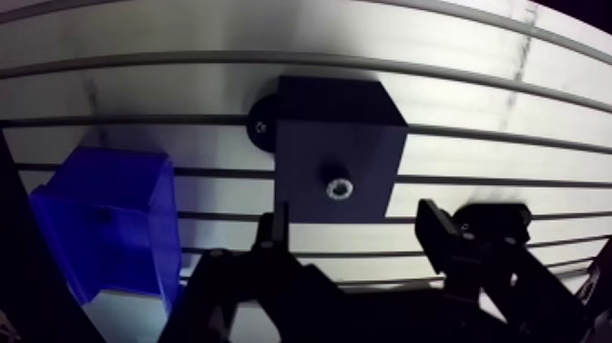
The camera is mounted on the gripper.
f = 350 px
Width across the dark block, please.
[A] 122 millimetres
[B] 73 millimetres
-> B
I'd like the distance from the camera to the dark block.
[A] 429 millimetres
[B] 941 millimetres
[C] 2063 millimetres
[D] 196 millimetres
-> D
